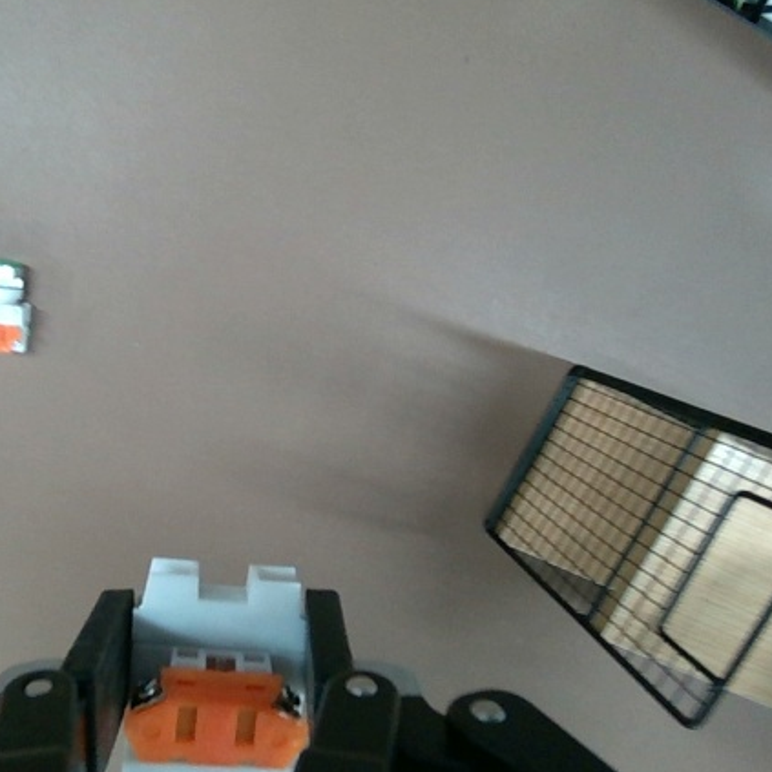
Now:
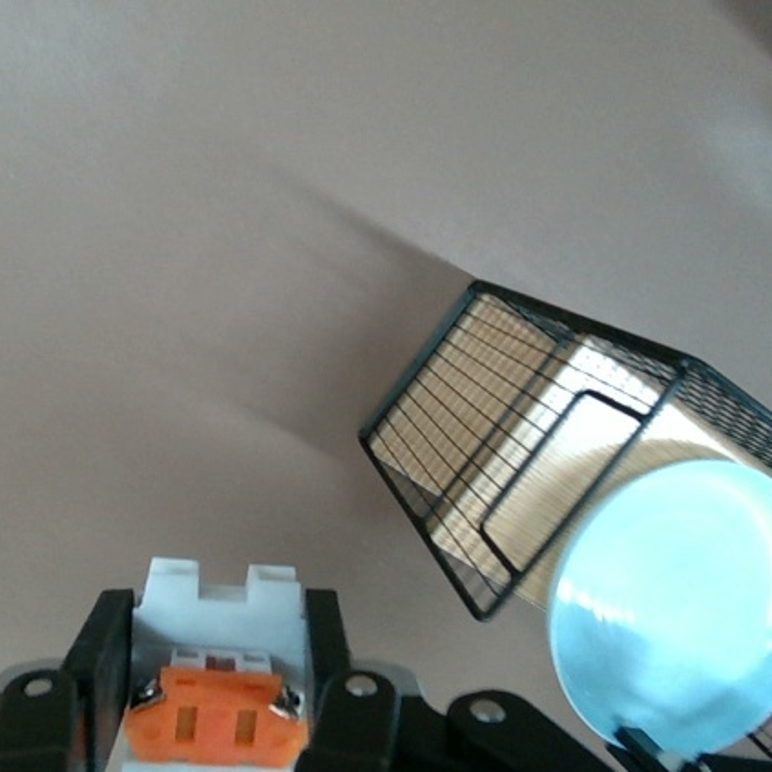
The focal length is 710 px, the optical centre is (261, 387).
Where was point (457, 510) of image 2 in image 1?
[624, 608]
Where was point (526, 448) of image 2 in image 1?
[688, 547]
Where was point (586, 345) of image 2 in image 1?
[724, 443]
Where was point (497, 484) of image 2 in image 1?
[665, 584]
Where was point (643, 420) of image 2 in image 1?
out of view
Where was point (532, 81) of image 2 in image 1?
[600, 179]
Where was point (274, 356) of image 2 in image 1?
[396, 467]
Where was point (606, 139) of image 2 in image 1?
[676, 218]
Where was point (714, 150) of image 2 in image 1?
out of view
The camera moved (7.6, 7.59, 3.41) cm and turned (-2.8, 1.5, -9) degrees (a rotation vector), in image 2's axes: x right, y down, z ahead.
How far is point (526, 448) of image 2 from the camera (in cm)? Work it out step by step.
Same point in image 1: (688, 547)
Lens distortion: small
Without the rotation = (688, 547) rotated by (2.8, -1.5, 9) degrees = (632, 570)
Disparity in y = 570 − 448 = 122 px
Pixels from centre = 570 − 387 = 183 px
Depth = (focal length × move down − pixels from centre × move ahead) / disparity = (710 × 7.59 − 183 × 3.41) / 122 = (5388.9 − 624.03) / 122 = 4764.87 / 122 = 39.1 cm
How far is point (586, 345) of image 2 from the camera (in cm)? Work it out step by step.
Same point in image 1: (724, 443)
Lens distortion: small
Without the rotation = (724, 443) rotated by (2.8, -1.5, 9) degrees = (684, 476)
Disparity in y = 476 − 345 = 131 px
Pixels from centre = 476 − 387 = 89 px
Depth = (focal length × move down − pixels from centre × move ahead) / disparity = (710 × 7.59 − 89 × 3.41) / 131 = (5388.9 − 303.49) / 131 = 5085.41 / 131 = 38.8 cm
